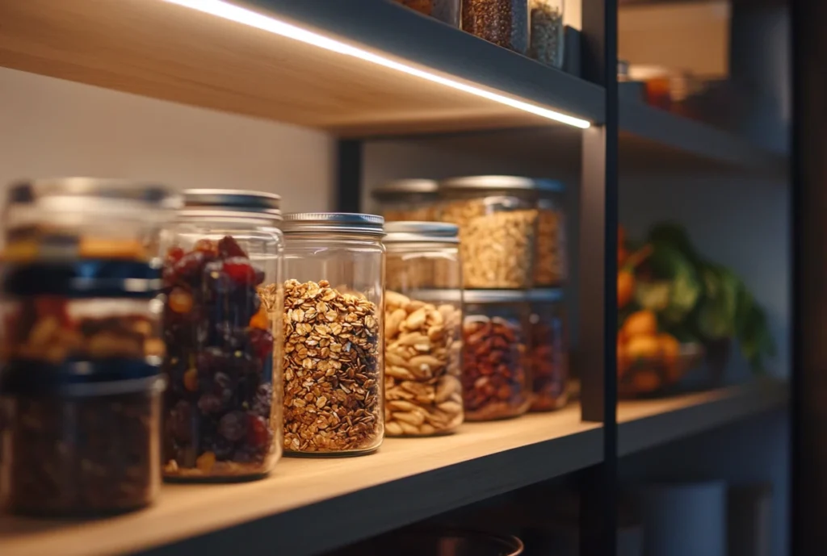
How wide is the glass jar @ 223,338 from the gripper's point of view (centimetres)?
~7.9 centimetres
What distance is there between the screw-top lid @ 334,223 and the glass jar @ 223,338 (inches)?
~6.9 inches
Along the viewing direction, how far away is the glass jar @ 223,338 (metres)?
~1.062 metres
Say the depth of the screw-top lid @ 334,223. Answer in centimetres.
~119.9 centimetres
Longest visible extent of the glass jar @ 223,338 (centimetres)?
~20.0 centimetres
